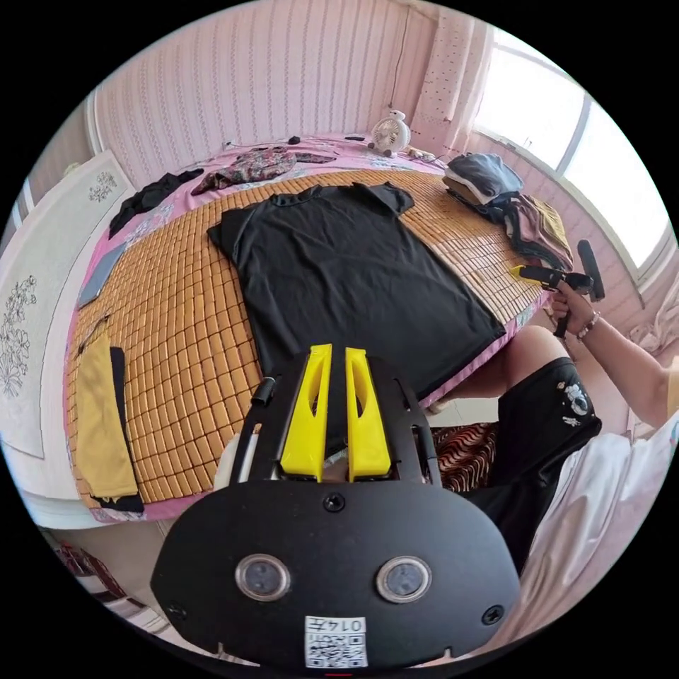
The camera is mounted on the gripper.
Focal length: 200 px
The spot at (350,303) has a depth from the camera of 0.366 m.
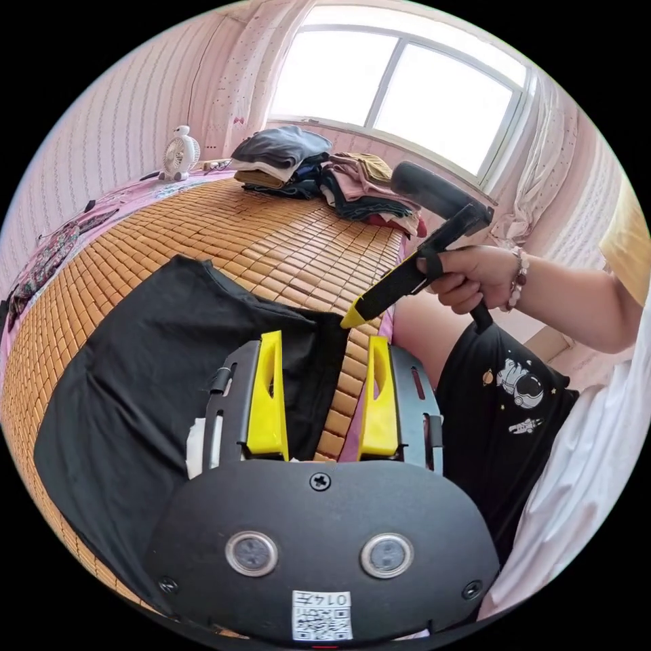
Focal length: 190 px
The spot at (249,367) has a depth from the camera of 0.088 m.
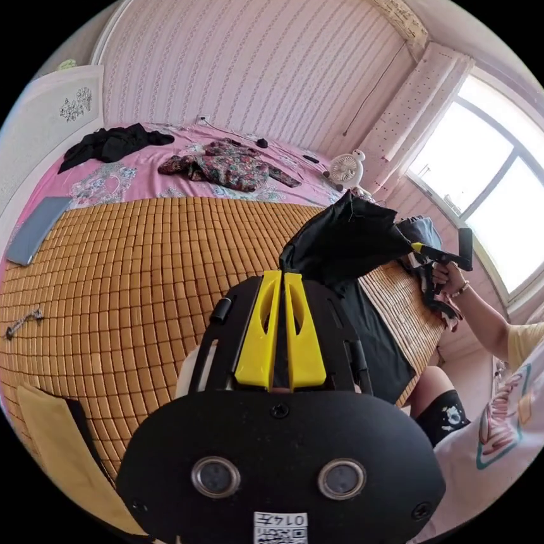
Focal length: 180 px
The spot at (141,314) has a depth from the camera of 0.296 m.
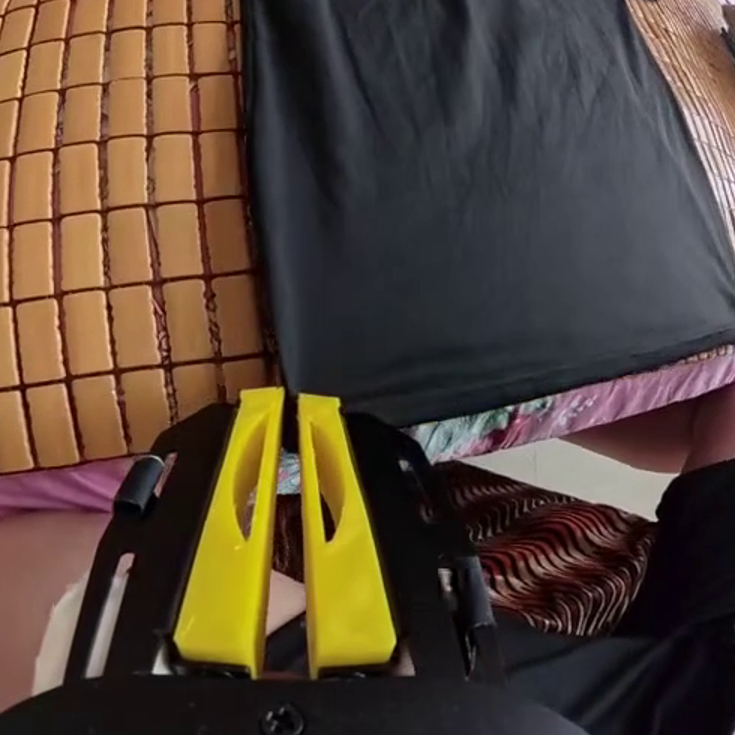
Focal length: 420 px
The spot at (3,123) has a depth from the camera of 0.151 m.
